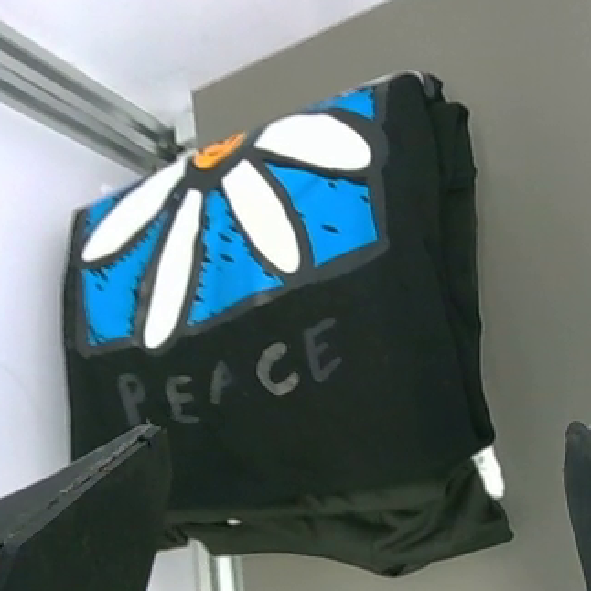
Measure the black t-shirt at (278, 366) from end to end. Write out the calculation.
Real size ≈ 18.5 cm
Endpoints: (254, 131), (292, 500)
Size in pixels = √((292 − 254)² + (500 − 131)²) = 371 px
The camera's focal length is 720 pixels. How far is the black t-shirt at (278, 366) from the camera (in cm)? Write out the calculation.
Distance = focal length × real size ÷ size in pixels = 720 × 18.5 ÷ 371 = 35.9 cm
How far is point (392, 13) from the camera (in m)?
0.427
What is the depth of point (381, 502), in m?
0.341
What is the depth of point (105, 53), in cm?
44.1
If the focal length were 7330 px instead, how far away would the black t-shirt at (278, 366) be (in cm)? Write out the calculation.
Distance = focal length × real size ÷ size in pixels = 7330 × 18.5 ÷ 371 = 365.5 cm
